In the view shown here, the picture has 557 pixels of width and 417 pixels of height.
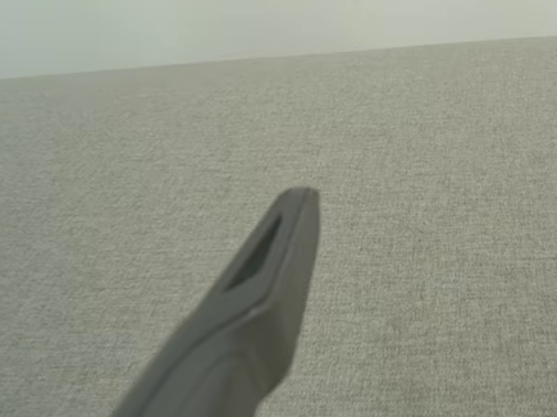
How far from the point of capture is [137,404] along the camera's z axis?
0.256ft

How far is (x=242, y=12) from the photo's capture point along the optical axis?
662 mm

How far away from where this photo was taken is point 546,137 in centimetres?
29.4

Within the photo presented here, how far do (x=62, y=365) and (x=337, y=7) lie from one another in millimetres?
471

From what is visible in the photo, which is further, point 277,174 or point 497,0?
point 497,0

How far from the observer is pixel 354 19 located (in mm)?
632

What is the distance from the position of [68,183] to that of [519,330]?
0.249 m

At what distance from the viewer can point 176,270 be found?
0.281 metres

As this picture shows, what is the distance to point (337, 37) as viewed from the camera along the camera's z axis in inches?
25.44

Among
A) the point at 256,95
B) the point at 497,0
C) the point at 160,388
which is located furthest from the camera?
the point at 497,0

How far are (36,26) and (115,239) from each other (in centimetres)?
49.7

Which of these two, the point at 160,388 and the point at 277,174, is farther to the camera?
the point at 277,174

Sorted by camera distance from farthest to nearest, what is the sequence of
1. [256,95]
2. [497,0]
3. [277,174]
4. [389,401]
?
[497,0] → [256,95] → [277,174] → [389,401]

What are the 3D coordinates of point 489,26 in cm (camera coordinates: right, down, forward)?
(20.3, -18.2, 59.1)

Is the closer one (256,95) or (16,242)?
(16,242)

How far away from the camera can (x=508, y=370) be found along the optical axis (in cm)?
19.7

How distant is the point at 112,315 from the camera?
0.885 feet

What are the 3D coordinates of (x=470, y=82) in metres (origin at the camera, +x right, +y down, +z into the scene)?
(0.115, -0.078, 0.371)

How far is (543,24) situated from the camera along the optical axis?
569 millimetres

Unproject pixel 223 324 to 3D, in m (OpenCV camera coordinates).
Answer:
(-0.007, 0.015, 0.088)

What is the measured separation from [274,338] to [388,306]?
14.7cm

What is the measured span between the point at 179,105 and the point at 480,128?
198 millimetres

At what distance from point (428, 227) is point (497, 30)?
16.04 inches
